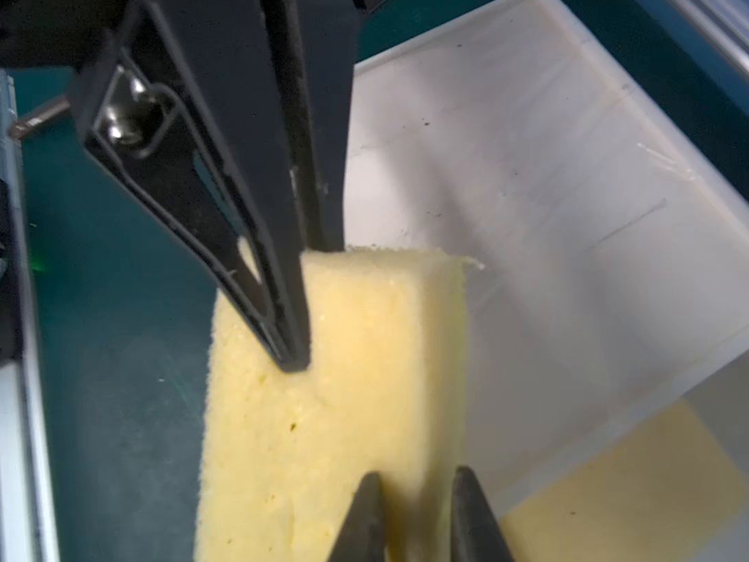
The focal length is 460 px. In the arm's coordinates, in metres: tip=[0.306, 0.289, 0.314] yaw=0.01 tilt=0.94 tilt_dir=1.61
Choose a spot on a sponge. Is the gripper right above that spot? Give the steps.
Sponge: at (298, 433)
Spot straight below the gripper: (410, 506)
Gap right in the picture ~ -0.032 m
Gap up in the picture ~ 0.015 m
Picture right, in the arm's axes = (cos(yaw), sin(yaw)) = (cos(0.01), sin(0.01)) = (1.000, 0.010)
Picture up, in the arm's axes = (-sin(yaw), cos(yaw)) = (-0.010, 1.000)
Move = gap right * picture right + gap up * picture up = -0.032 * (1.000, 0.010) + 0.015 * (-0.010, 1.000) = (-0.032, 0.015) m
Goal = tip + move = (0.306, 0.289) + (-0.032, 0.015) = (0.274, 0.304) m
Distance to move = sqrt((-0.032)**2 + 0.015**2) = 0.035 m
Lined up (within 0.02 m)? 0.035 >= 0.02, so no
